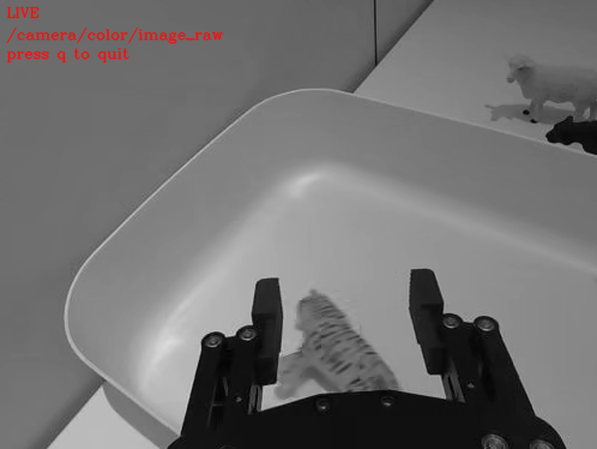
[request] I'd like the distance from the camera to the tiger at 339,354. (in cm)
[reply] 26.1 cm
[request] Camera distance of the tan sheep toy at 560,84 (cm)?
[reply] 38.3 cm
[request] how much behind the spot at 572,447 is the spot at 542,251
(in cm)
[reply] 8.0 cm
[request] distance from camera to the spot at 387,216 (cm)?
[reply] 36.4 cm
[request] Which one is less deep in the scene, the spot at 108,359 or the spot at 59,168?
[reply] The spot at 59,168
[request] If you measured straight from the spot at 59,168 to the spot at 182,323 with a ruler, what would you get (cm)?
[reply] 13.0 cm
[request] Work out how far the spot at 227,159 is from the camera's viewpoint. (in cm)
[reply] 33.3 cm
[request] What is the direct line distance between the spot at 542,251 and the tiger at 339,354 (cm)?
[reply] 17.0 cm
